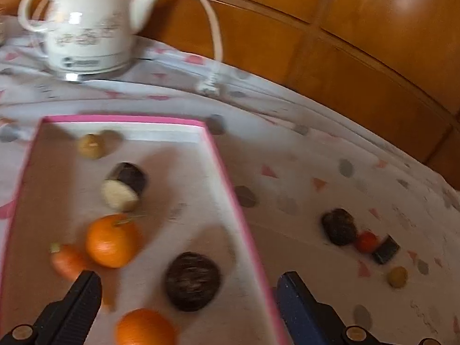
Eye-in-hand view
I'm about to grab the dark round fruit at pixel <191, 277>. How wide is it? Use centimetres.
4.3 cm.
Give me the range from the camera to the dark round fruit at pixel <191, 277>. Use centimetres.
19.9 cm.
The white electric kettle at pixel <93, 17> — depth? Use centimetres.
33.6 cm.
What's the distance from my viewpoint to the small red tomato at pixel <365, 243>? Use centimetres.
29.2 cm.
